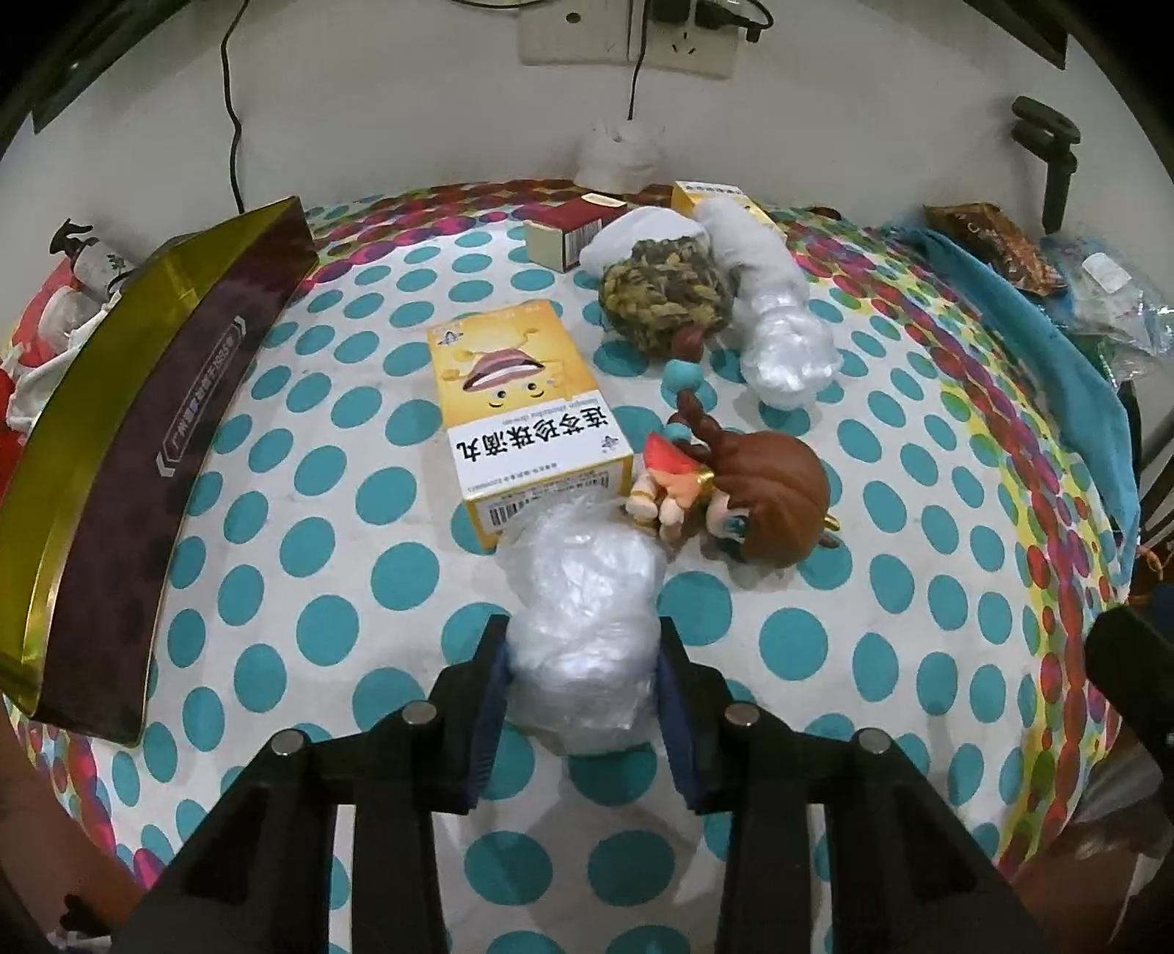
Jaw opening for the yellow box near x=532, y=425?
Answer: 5.0 centimetres
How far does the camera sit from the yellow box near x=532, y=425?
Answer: 13.3 centimetres
